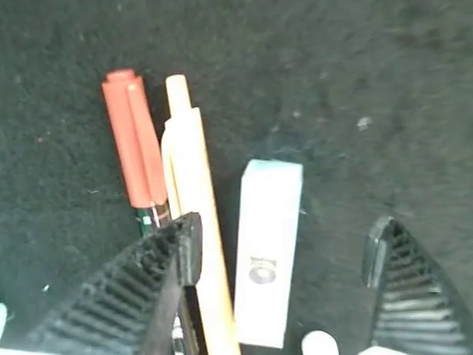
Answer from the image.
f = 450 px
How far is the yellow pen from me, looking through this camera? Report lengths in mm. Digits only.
141
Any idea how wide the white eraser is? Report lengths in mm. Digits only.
18
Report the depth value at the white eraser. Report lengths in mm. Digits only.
149
